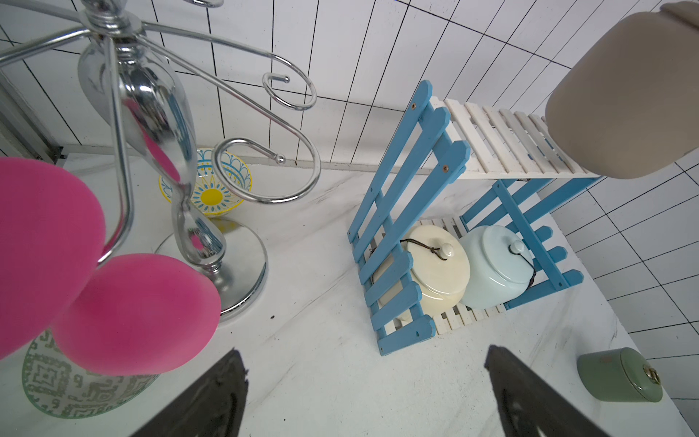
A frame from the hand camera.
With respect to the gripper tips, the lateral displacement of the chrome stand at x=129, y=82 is 129mm left.
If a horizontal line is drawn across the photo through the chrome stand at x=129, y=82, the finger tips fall below it.
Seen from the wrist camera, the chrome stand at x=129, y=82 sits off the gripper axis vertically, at 90mm up.
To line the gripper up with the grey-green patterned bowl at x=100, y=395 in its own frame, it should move 262mm left and 170mm down.
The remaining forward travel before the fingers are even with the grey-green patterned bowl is 83mm.
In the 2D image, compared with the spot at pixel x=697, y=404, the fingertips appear higher.
